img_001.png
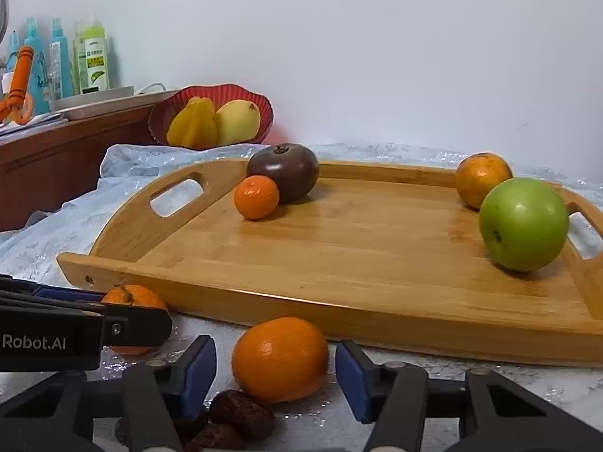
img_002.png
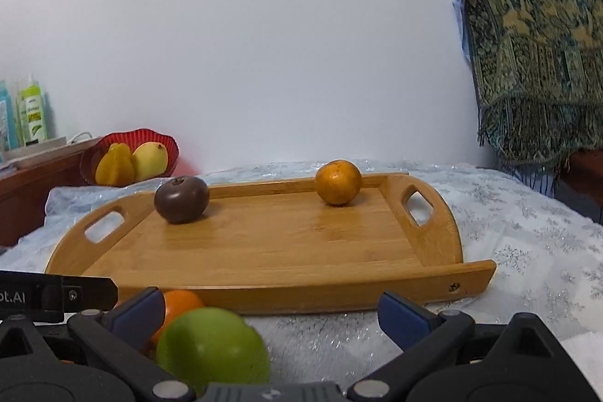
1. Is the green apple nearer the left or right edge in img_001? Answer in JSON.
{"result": "right"}
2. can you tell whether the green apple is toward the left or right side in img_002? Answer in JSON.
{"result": "left"}
